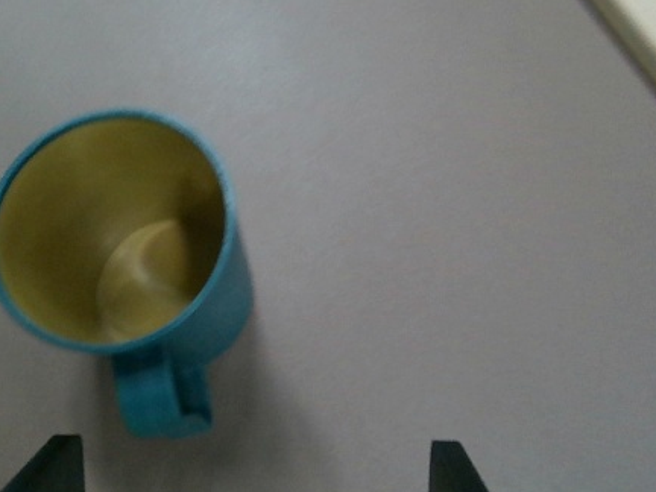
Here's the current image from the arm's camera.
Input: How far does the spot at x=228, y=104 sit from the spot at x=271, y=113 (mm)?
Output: 23 mm
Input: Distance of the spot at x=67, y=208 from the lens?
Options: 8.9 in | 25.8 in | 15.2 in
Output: 8.9 in
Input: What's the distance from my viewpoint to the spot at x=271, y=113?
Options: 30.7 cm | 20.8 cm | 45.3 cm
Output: 30.7 cm
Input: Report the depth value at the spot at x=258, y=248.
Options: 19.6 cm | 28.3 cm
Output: 28.3 cm
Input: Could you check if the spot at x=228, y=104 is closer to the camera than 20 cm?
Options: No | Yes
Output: No
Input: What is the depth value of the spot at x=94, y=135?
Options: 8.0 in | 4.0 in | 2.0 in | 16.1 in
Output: 8.0 in
